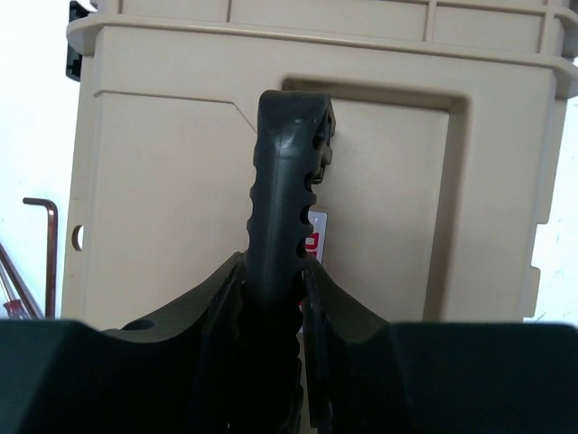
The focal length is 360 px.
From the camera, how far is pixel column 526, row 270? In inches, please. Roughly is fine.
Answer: approx. 7 in
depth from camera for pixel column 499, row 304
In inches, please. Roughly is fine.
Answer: approx. 7 in
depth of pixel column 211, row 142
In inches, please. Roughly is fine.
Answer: approx. 6 in
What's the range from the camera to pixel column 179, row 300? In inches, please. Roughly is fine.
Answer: approx. 4 in
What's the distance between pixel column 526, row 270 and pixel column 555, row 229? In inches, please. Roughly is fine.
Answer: approx. 8 in
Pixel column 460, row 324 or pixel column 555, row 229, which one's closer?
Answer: pixel column 460, row 324
